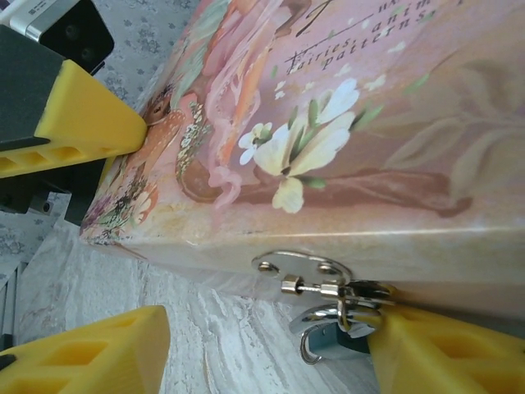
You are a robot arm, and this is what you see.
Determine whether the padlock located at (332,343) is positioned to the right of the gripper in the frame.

yes

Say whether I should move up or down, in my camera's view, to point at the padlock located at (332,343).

down

